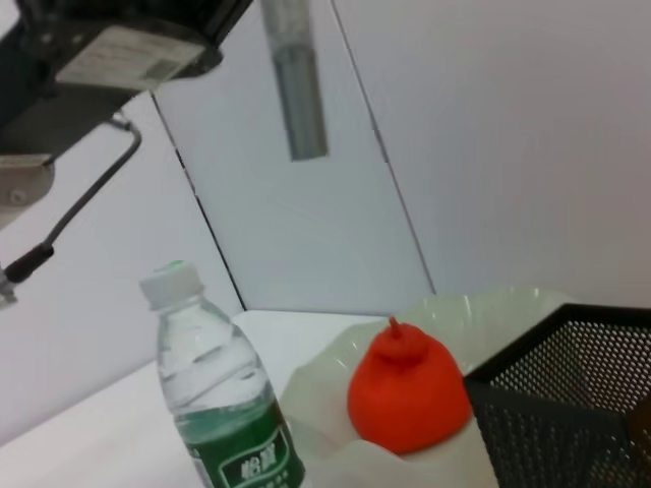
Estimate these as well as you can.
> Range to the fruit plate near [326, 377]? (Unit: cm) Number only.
46.9
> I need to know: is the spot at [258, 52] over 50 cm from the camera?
Yes
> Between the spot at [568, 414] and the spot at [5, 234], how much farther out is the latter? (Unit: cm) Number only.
54.8
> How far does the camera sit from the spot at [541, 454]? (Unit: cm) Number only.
22.7
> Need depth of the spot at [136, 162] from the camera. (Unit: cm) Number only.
85.4
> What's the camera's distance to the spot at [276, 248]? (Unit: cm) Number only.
80.5
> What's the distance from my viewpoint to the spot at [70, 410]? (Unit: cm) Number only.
77.2
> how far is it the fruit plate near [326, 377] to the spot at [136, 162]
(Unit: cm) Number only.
51.5
